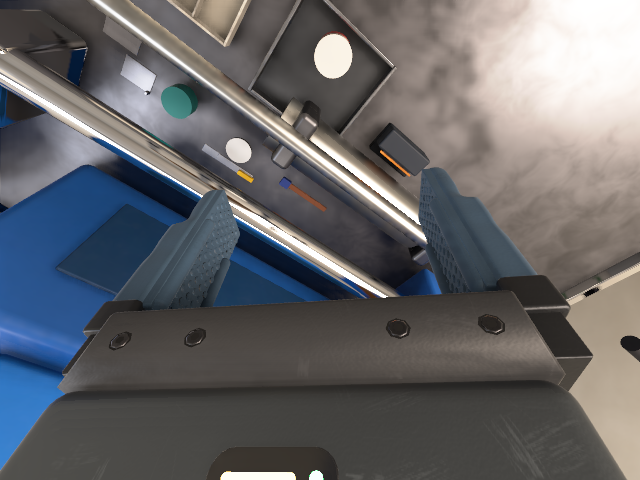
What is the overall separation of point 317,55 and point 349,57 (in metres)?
0.05

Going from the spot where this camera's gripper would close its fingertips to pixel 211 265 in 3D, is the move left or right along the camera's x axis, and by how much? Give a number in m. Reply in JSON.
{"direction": "left", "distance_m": 0.048}

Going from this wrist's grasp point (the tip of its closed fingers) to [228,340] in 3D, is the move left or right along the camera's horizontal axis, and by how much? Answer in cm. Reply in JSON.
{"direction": "left", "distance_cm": 2.1}

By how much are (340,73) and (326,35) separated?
0.171 ft

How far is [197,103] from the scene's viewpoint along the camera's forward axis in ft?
1.85

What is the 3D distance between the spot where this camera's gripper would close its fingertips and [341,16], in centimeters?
43.7

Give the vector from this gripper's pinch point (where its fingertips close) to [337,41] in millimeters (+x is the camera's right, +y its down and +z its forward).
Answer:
(23, -257, 264)

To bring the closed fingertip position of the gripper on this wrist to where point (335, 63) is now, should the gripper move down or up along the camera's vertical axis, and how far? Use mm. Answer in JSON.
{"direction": "up", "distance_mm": 236}

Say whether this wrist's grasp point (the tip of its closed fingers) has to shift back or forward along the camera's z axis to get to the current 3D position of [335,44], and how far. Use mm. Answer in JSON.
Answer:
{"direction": "forward", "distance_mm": 266}

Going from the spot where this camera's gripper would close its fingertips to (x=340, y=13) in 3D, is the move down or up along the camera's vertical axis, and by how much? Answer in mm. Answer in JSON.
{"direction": "up", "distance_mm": 320}

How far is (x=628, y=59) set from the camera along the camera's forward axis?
0.50 metres

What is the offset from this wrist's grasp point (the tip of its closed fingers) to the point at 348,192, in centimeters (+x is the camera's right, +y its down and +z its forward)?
(5.0, -6.7, 38.7)

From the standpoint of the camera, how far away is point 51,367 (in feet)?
1.47

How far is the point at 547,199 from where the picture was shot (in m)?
0.65

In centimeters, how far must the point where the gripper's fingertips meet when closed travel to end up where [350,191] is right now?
39.2

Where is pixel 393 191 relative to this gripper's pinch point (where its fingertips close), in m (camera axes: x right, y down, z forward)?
(0.141, -0.076, 0.428)

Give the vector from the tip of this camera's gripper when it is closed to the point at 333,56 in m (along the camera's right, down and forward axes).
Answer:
(0.018, -0.243, 0.275)

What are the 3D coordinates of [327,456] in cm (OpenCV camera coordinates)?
(0.1, 3.1, 4.3)

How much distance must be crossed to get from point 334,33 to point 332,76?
0.06m

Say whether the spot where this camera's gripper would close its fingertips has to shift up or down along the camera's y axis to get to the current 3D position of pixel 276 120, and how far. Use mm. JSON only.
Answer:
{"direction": "up", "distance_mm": 169}
